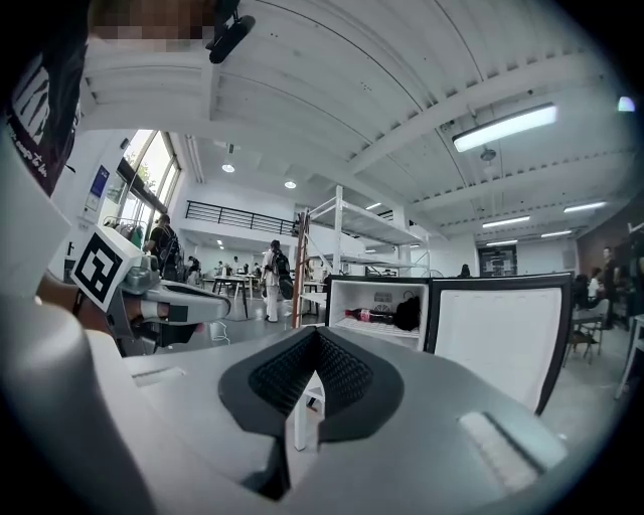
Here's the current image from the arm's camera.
Question: For this photo, is the spot at (400, 173) or the spot at (311, 115) closer to the camera? Reply in plain English.
Answer: The spot at (311, 115) is in front.

Question: How far would I have to move to get from the spot at (184, 227) to the spot at (311, 115) in a straight line, in metres? Reply in plain English.
Answer: Close to 6.55 meters.

Question: Can you see whether the spot at (364, 118) or the spot at (397, 302) is farther from the camera? Reply in plain English.
Answer: The spot at (364, 118) sits farther back.

Question: Report the depth value at the spot at (394, 171). In metres, please. Reply in plain English.
Answer: 2.16 meters, roughly.

Question: How far are the spot at (258, 321) and the spot at (364, 118) from each other, in metres? Reply in plain English.
Answer: About 3.37 meters, straight-line.

Question: How far from the camera would you say the spot at (258, 321) is, in metres? Reply in plain English.
Answer: I'd estimate 2.48 meters.

Question: How far does the camera sit from the spot at (184, 227), in metres? Reply in plain English.
Answer: 4.95 meters.

